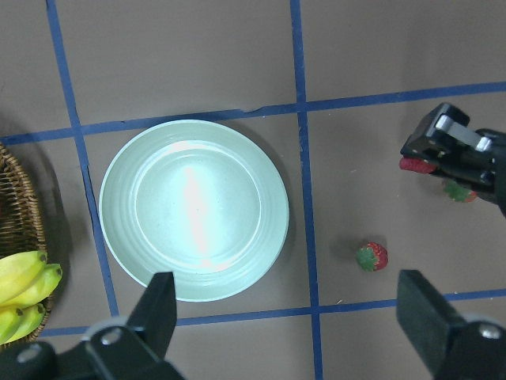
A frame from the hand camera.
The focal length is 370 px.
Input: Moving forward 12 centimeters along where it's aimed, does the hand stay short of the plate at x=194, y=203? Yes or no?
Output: yes
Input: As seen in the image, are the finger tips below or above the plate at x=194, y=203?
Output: below
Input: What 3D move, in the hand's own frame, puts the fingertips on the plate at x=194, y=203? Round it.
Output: left by 3 inches, down by 1 inch, forward by 10 inches
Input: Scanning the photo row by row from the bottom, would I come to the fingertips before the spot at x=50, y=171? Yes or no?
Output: yes
